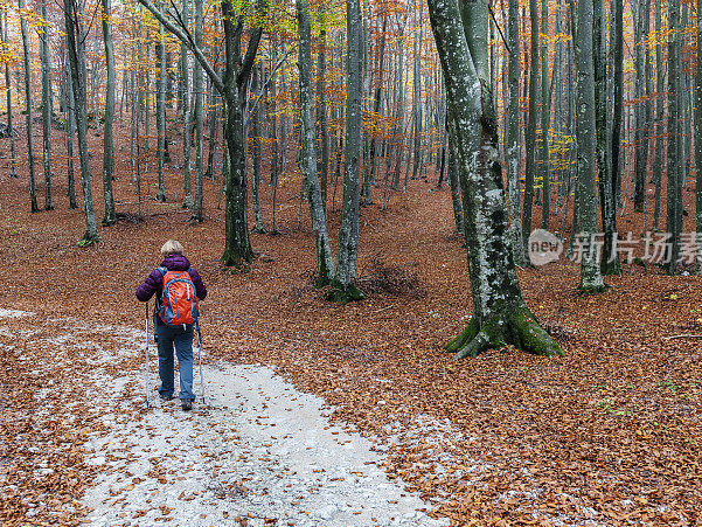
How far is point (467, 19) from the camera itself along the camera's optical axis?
6374 mm

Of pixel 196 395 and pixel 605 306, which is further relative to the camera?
pixel 605 306

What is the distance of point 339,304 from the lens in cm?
1038

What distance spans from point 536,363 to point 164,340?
4313mm

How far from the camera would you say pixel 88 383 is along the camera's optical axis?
600 cm

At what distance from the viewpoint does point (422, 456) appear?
161 inches

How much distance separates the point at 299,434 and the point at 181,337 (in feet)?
5.65

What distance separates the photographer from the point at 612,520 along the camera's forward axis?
10.1 ft

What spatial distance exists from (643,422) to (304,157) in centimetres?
813

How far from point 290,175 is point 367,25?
10.2 meters

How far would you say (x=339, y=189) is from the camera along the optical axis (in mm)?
28555

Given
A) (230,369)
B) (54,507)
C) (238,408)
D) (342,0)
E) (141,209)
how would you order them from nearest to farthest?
(54,507), (238,408), (230,369), (342,0), (141,209)

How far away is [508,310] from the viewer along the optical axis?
6380mm

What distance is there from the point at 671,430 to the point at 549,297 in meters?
6.45

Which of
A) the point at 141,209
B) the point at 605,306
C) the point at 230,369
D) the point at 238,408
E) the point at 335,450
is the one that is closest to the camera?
the point at 335,450

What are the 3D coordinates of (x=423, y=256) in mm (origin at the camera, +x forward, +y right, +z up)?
(16439, 2373, 245)

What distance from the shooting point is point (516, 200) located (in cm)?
1226

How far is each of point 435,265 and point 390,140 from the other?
1240 centimetres

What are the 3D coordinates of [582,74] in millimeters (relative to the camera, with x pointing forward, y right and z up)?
(9435, 4349, 3583)

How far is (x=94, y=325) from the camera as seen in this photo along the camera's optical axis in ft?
30.3

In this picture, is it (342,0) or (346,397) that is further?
(342,0)

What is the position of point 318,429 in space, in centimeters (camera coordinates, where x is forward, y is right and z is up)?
(478, -32, -160)

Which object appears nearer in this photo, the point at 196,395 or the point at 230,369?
the point at 196,395
